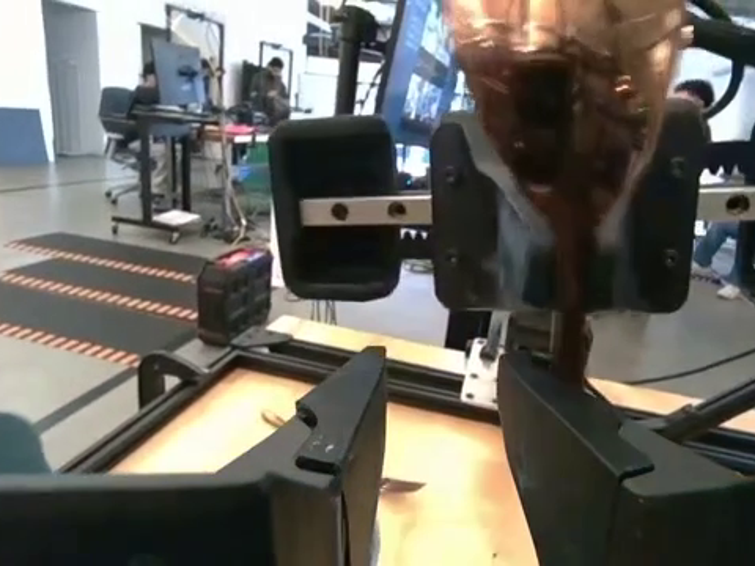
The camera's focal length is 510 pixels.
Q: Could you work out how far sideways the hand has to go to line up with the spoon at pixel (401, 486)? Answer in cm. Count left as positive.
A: 1.7
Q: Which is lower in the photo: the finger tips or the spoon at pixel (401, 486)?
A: the spoon at pixel (401, 486)
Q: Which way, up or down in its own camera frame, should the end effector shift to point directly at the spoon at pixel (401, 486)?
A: down
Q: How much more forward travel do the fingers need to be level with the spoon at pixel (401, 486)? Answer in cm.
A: 27.7
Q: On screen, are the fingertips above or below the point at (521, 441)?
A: above
